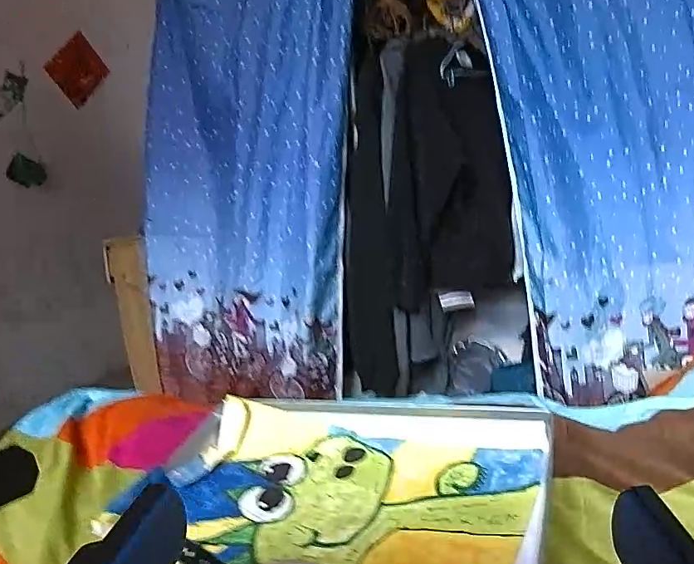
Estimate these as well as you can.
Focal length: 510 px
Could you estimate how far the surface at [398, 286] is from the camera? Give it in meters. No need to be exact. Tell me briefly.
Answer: Roughly 1.1m from the viewpoint.
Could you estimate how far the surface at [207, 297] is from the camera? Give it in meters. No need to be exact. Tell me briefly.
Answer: Roughly 1.3m from the viewpoint.
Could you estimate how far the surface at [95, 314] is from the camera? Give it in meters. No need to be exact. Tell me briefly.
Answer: Roughly 2.3m from the viewpoint.
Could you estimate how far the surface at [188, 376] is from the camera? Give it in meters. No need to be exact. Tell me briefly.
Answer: Roughly 1.4m from the viewpoint.
